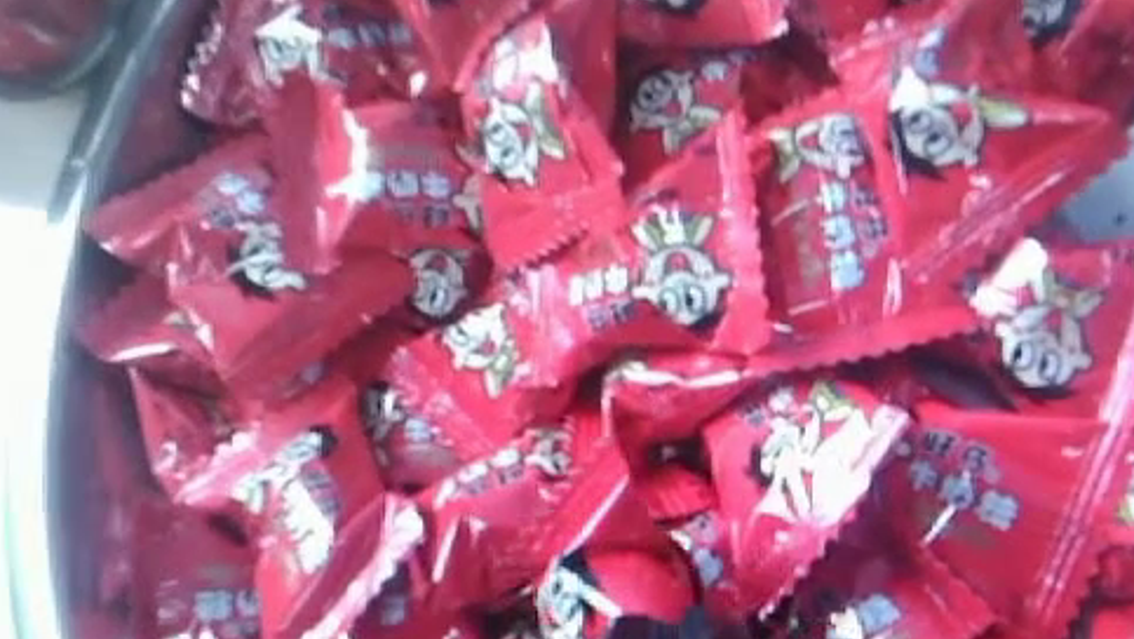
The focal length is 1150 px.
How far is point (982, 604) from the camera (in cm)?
13.5
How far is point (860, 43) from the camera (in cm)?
16.5
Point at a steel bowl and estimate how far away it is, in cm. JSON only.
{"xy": [135, 132], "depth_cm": 19.4}
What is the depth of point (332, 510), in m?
0.159
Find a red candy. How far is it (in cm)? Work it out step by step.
Location: (797, 454)
Edge pixels: (731, 551), (832, 382)
Span in pixels = √((832 − 731)² + (551 − 382)²) = 197 px
True span ≈ 2.5 cm
Distance from the camera = focal length × true span / span in pixels = 1150 × 2.5 / 197 = 14.6 cm
